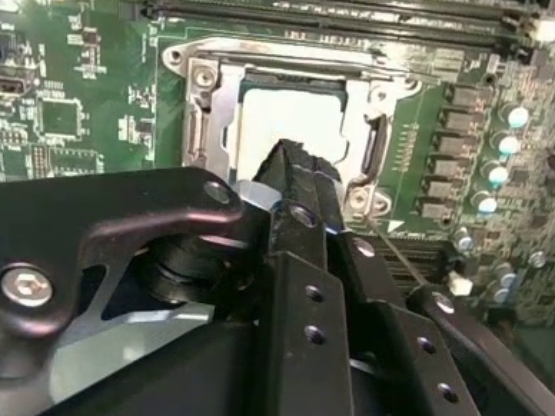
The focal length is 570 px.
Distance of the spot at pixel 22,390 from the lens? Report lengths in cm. 6.7 cm
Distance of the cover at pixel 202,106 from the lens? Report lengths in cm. 22.5 cm
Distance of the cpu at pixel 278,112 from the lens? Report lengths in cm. 22.3 cm
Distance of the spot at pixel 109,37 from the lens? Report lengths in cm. 21.4 cm
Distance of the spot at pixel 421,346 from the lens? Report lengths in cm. 9.2 cm
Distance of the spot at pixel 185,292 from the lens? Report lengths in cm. 10.8 cm
